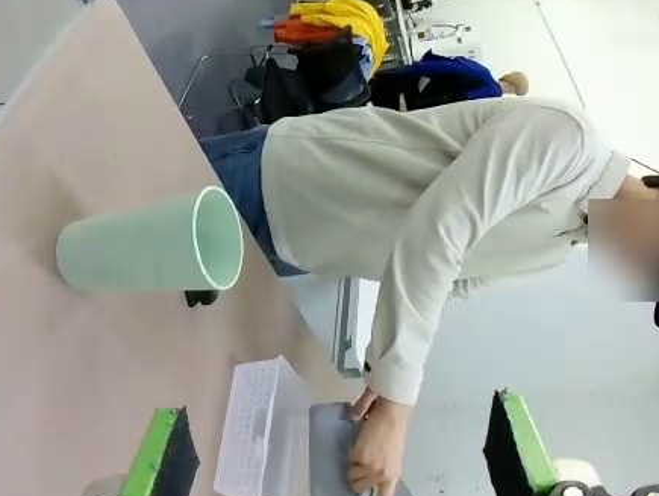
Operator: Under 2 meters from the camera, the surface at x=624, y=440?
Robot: no
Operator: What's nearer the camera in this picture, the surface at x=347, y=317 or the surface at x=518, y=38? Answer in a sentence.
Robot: It looks like the surface at x=347, y=317 is nearer.
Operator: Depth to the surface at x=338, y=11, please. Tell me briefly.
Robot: 2.87 meters from the camera.
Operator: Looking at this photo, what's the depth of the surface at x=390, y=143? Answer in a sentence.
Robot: That's 0.90 meters.
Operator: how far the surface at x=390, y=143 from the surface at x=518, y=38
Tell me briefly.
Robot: Around 4.59 meters, point to point.
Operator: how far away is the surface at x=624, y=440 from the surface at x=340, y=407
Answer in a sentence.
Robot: It comes to 2.93 meters.
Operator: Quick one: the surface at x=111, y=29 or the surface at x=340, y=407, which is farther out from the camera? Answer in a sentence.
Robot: The surface at x=340, y=407 is the farther one.
